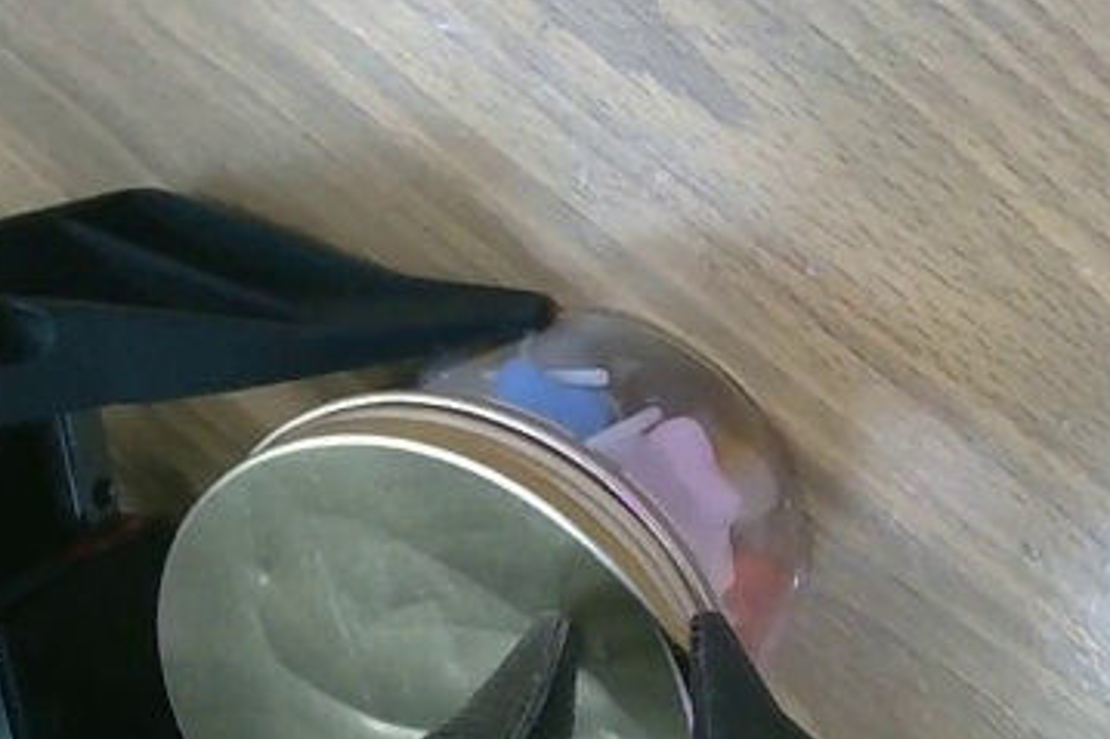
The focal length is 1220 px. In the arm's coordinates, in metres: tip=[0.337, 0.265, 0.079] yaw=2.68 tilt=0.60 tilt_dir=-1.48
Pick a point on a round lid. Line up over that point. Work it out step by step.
Round lid: at (350, 579)
Where the gripper would land: (629, 636)
Gap right in the image ≈ -0.038 m
Gap up in the image ≈ 0.004 m
Image right, in the arm's axes = (cos(yaw), sin(yaw)) = (cos(2.68), sin(2.68)) = (-0.895, 0.445)
Image up, in the arm's axes = (-sin(yaw), cos(yaw)) = (-0.445, -0.895)
Move = gap right × image right + gap up × image up = -0.038 × (-0.895, 0.445) + 0.004 × (-0.445, -0.895) = (0.032, -0.020) m
Target = tip + move = (0.337, 0.265) + (0.032, -0.020) = (0.369, 0.245) m
Length of the move = √(0.032² + (-0.020)²) = 0.038 m
Lined up already (within 0.02 m)? 0.038 ≥ 0.02, so no
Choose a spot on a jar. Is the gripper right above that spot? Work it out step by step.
Jar: at (585, 471)
Where the gripper would land: (629, 636)
Gap right in the image ≈ -0.009 m
Gap up in the image ≈ 0.018 m
Image right, in the arm's axes = (cos(yaw), sin(yaw)) = (cos(2.68), sin(2.68)) = (-0.895, 0.445)
Image up, in the arm's axes = (-sin(yaw), cos(yaw)) = (-0.445, -0.895)
Move = gap right × image right + gap up × image up = -0.009 × (-0.895, 0.445) + 0.018 × (-0.445, -0.895) = (0.000, -0.020) m
Target = tip + move = (0.337, 0.265) + (0.000, -0.020) = (0.337, 0.245) m
Length of the move = √(0.000² + (-0.020)²) = 0.02000 m
Lined up (within 0.02 m)? 0.02000 ≥ 0.02, so no
